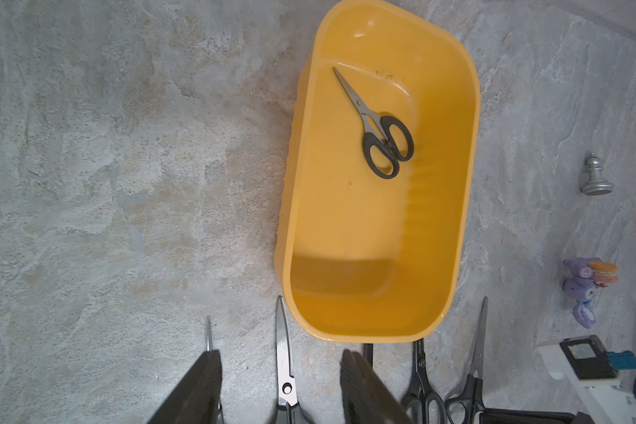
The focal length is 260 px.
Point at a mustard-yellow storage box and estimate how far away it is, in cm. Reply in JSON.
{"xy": [348, 217], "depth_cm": 26.4}
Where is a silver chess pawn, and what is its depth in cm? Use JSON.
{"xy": [595, 177], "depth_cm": 38.7}
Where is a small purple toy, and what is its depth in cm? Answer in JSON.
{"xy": [584, 286], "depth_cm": 36.6}
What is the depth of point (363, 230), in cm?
27.0
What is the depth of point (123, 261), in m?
0.206
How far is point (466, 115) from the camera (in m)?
0.238
